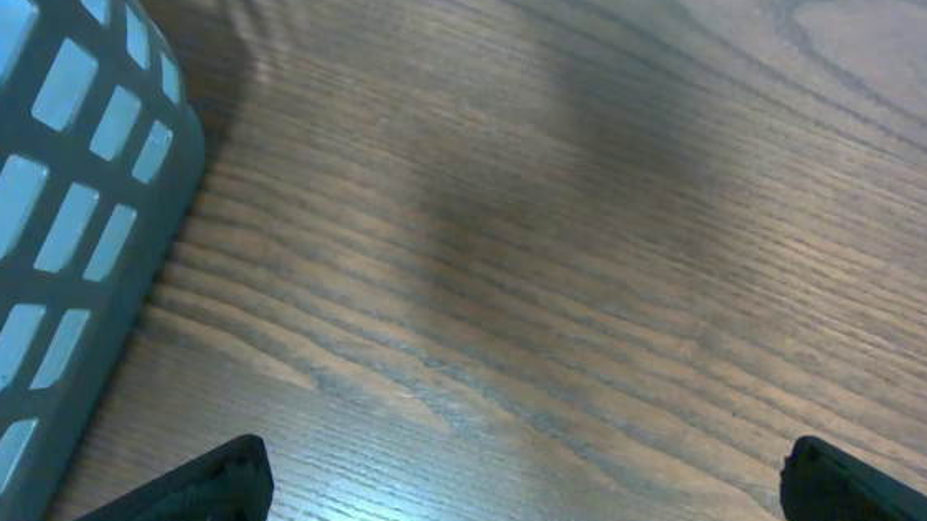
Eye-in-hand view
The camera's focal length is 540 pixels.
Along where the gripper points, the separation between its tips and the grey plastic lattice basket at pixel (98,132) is 8.7 centimetres.
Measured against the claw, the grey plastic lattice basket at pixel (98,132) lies left.
